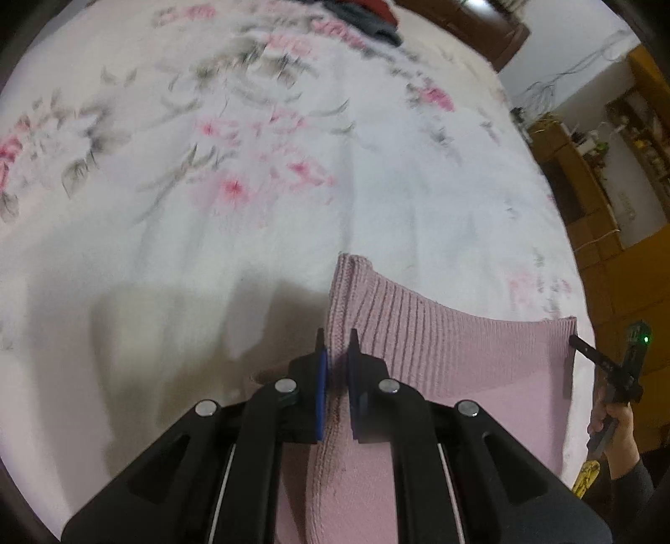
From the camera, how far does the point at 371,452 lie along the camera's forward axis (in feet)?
0.475

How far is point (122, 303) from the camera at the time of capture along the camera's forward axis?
0.109 m

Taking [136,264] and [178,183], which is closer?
[136,264]

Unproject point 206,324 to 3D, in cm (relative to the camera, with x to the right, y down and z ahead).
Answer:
(-7.4, 2.9, 13.2)

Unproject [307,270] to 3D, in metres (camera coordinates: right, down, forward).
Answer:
(-0.020, -0.003, 0.175)

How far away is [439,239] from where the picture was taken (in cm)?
25.3

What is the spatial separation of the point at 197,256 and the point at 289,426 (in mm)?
119

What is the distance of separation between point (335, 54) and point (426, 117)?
0.610 ft

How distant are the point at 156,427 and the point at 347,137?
0.294 meters

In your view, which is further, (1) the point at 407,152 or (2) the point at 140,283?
(1) the point at 407,152

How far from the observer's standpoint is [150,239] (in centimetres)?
12.9

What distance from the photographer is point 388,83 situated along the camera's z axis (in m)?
0.338

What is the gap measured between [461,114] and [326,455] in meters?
0.600

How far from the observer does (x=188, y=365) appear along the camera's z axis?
11.9 cm

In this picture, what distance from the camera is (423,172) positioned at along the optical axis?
285 millimetres

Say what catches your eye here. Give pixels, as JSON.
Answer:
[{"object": "wooden headboard", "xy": [481, 29]}, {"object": "pink knitted sweater", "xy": [440, 356]}]

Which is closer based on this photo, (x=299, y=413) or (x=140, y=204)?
(x=299, y=413)

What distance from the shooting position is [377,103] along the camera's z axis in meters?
0.298
